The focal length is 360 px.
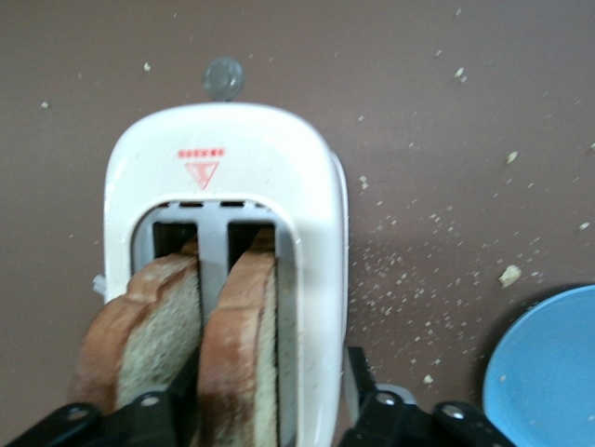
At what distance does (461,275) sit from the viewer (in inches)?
12.94

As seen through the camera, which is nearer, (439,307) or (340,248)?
(340,248)

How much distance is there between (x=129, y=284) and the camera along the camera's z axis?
158mm

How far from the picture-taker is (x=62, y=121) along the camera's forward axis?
0.358m

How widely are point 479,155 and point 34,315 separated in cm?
47.6

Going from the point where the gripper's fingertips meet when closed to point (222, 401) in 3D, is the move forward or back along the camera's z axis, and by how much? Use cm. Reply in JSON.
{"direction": "back", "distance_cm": 4.8}

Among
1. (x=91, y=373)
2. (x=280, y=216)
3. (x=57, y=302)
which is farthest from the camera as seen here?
(x=57, y=302)

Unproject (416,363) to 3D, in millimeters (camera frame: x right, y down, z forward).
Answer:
(110, 130, 342)

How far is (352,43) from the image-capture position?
1.049ft

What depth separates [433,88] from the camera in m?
0.316

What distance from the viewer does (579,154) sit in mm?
307

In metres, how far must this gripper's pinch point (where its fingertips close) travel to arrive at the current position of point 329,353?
0.034

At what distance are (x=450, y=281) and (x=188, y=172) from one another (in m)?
0.257

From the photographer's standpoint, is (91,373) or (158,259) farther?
(158,259)

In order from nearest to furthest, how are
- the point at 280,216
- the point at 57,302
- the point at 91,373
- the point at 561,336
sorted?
the point at 91,373
the point at 280,216
the point at 561,336
the point at 57,302

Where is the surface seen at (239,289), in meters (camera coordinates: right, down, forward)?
(-0.025, 0.025, 0.149)

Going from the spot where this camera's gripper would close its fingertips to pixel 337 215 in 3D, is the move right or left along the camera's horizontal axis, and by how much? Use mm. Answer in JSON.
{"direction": "right", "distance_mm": 30}

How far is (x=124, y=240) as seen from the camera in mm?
190

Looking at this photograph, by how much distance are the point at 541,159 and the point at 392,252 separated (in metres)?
0.151

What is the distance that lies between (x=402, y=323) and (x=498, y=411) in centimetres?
11.5

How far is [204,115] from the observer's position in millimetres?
179

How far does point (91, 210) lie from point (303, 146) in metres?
0.284

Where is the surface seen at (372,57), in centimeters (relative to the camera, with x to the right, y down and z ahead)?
(6.4, -15.1, 31.9)

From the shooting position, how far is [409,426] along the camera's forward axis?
0.104 metres

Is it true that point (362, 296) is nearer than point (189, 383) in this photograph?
No

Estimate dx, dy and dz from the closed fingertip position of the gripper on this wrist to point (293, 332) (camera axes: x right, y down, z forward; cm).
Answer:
(0.7, -0.8, 2.0)

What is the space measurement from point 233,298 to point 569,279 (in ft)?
1.046
